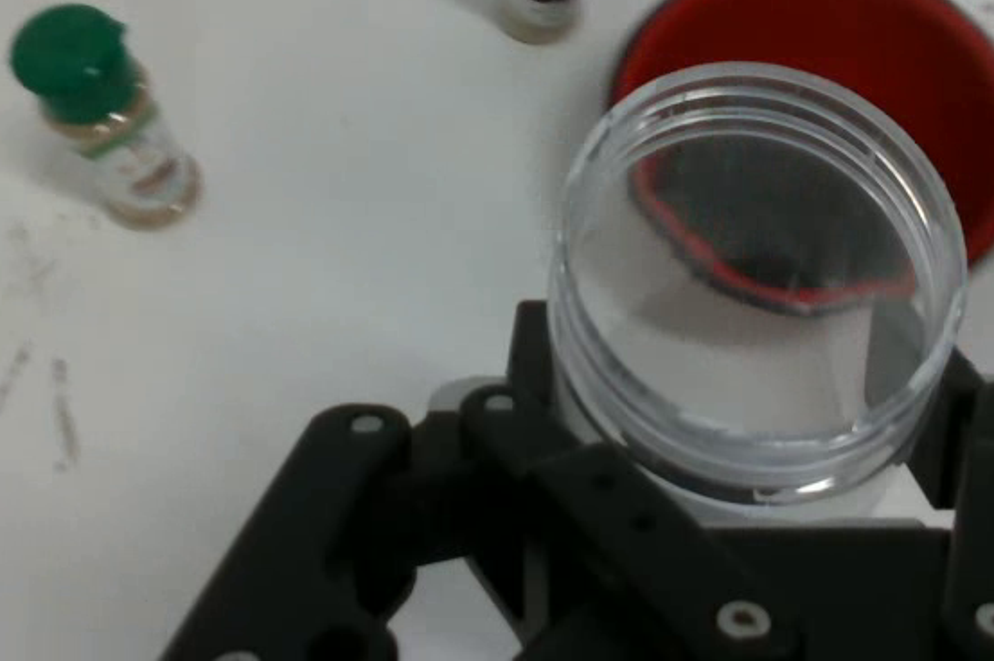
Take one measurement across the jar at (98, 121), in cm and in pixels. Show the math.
Real span ≈ 3.2 cm
Edges: (69, 141), (149, 90)
Span in pixels = √((149 - 69)² + (141 - 90)²) = 95 px
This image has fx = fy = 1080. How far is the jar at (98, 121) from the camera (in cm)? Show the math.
Distance = focal length · real span / span in pixels = 1080 · 3.2 / 95 = 36.4 cm
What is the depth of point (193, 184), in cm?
44.0
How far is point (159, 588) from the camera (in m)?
0.38
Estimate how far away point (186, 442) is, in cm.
40.1
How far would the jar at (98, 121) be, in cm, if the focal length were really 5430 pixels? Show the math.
Distance = focal length · real span / span in pixels = 5430 · 3.2 / 95 = 182.9 cm
